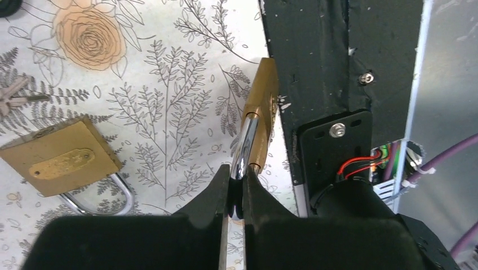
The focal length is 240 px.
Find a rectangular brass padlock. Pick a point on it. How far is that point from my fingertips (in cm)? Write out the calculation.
Where the fingertips would meet: at (236, 168), depth ~ 14.9 cm
Rectangular brass padlock: at (62, 157), depth ~ 17.7 cm
Forward = object depth - fingertip depth = 17.7 - 14.9 = 2.8 cm
Right of the fingertips ~ -12.9 cm
Down from the fingertips ~ -0.4 cm
Distance = sqrt(forward**2 + right**2 + down**2) = sqrt(2.8**2 + (-12.9)**2 + (-0.4)**2) = 13.2 cm
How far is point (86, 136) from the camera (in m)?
0.175
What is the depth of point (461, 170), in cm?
29.4
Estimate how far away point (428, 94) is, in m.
0.224
